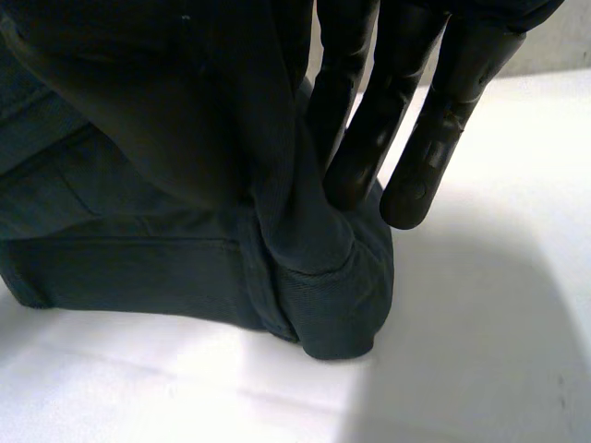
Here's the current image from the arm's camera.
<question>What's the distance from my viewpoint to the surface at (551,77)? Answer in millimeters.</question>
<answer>About 474 millimeters</answer>
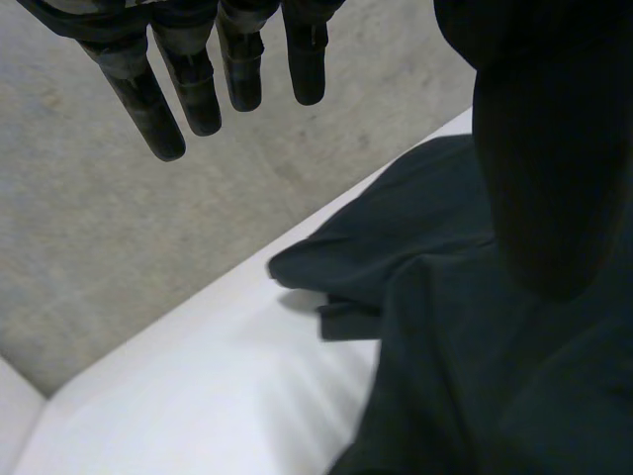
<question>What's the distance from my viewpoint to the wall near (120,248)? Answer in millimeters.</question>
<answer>About 696 millimeters</answer>
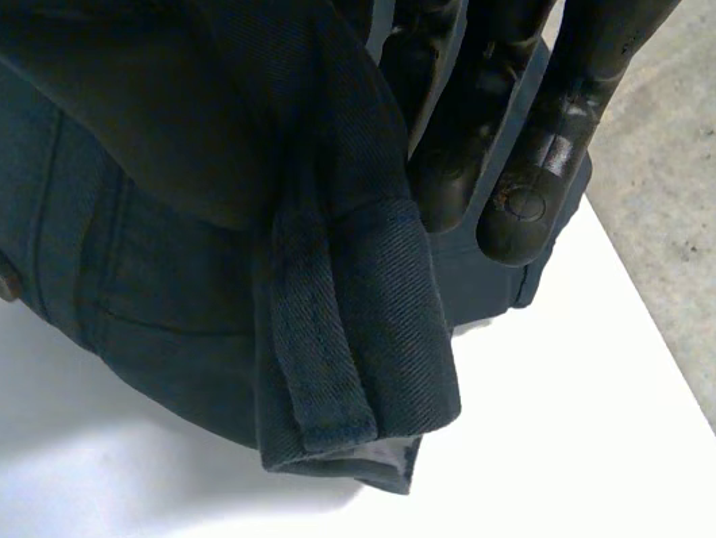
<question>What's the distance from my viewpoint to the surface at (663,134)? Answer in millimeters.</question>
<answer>About 635 millimeters</answer>
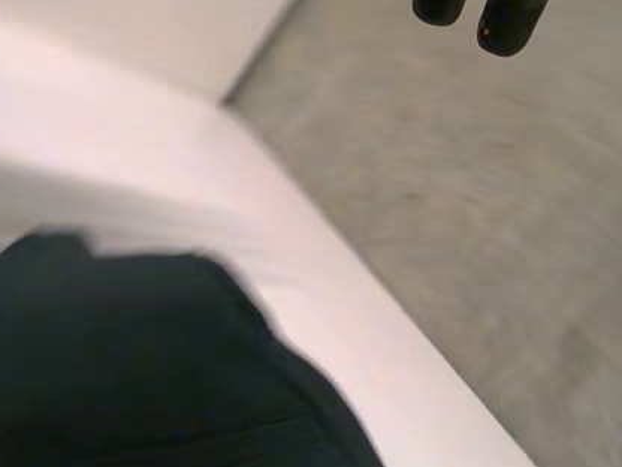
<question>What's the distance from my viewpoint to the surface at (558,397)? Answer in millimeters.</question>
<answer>About 594 millimeters</answer>
